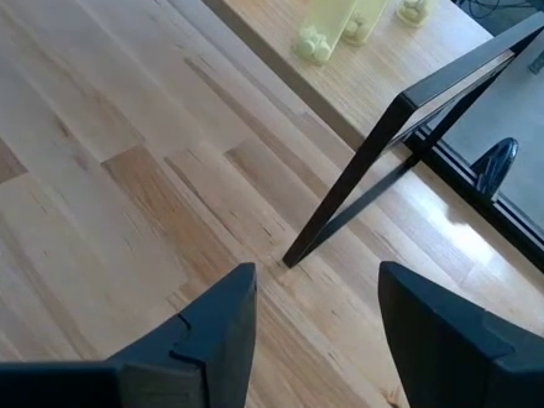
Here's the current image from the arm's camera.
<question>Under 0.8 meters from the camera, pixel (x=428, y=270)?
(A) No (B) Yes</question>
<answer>(B) Yes</answer>
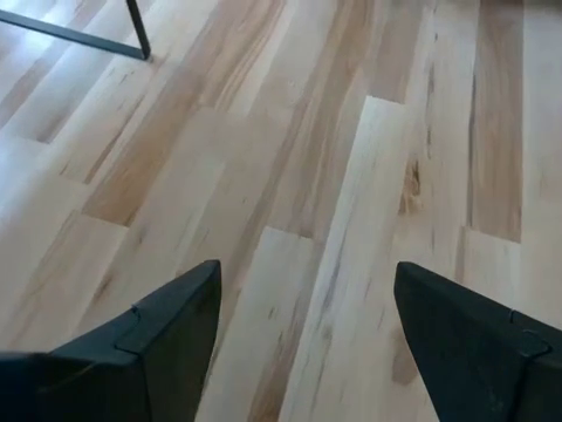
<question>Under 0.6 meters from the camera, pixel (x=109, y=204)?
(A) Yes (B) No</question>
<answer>(A) Yes</answer>
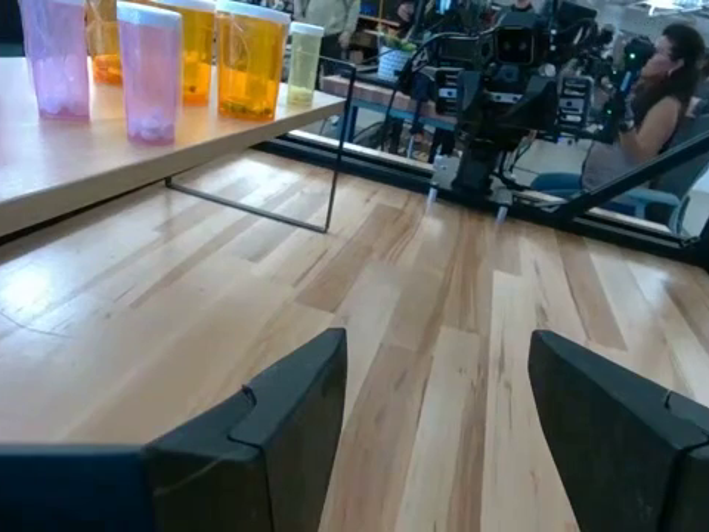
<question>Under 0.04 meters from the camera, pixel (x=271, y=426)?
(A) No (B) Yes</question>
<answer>(A) No</answer>
